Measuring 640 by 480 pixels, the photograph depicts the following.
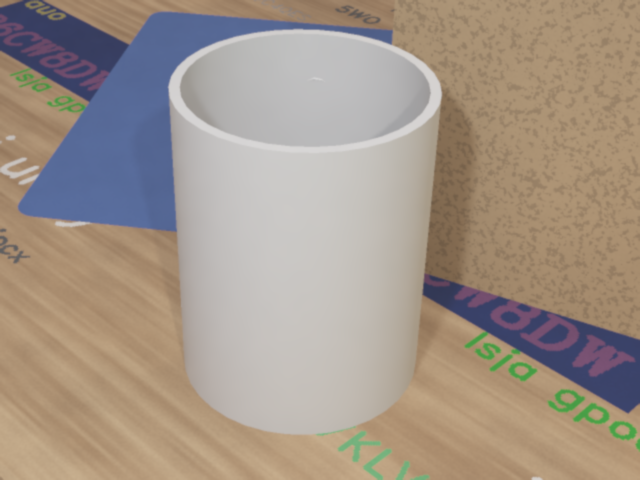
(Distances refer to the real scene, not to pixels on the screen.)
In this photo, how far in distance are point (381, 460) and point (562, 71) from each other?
130 millimetres

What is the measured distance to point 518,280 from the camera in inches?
15.19

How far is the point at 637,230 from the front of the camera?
0.35 m

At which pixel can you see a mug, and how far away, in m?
(302, 224), 0.290 m

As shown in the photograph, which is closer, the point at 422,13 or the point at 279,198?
the point at 279,198

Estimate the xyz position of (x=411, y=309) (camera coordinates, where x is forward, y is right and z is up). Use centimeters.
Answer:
(33.1, 2.7, -2.1)

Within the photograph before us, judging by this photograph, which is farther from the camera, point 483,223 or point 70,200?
point 70,200

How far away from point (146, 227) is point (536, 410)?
16.6cm

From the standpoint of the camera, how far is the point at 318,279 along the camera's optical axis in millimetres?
301

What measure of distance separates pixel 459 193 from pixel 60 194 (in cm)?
16.4

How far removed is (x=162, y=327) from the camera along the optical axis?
1.226 feet

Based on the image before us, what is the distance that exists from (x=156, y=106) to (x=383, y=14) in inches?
6.20

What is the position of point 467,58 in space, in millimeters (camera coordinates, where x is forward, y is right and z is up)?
(352, 47, 58)

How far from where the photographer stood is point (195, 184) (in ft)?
0.98

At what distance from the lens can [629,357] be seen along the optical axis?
367 millimetres

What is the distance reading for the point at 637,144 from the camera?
34.0 cm

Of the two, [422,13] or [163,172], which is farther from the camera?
[163,172]

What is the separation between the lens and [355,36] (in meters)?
0.34
